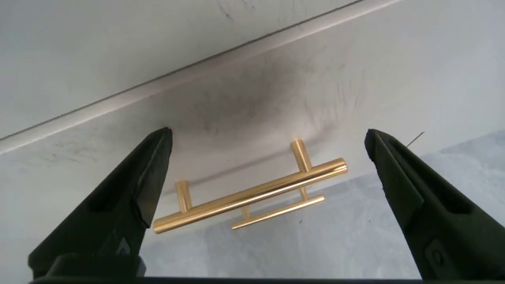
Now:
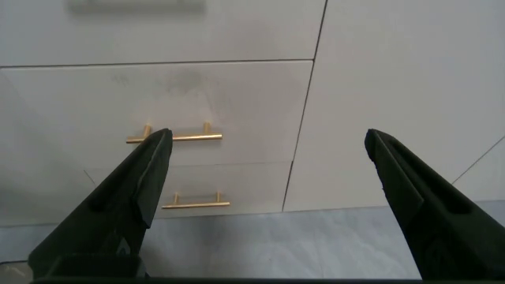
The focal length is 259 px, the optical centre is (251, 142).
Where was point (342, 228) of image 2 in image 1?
[454, 173]
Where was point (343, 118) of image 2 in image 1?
out of view
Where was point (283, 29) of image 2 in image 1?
out of view
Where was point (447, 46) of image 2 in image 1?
out of view
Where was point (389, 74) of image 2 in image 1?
out of view
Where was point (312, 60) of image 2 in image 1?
out of view
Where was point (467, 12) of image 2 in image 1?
out of view
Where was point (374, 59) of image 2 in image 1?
out of view
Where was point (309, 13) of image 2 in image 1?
out of view
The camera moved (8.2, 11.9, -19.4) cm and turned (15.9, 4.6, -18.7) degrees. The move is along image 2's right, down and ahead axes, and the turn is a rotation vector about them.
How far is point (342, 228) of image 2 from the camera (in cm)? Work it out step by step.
Match in image 1: (454, 173)
Lens distortion: small
Corrected for the turn = (454, 173) rotated by (-15.9, -4.6, 18.7) degrees = (409, 311)
Parallax in y = 311 − 228 = 83 px
Pixels from centre = 311 − 142 = 169 px
Depth = (focal length × move down − pixels from centre × move ahead) ÷ parallax = (259 × 11.9 − 169 × (-19.4)) ÷ 83 = (3082.1 − (-3278.6)) ÷ 83 = 6360.7 ÷ 83 = 76.6 cm
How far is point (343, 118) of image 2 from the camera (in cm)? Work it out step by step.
Match in image 1: out of view, so can't triangulate
Depth by eye ≈ 43.9 cm
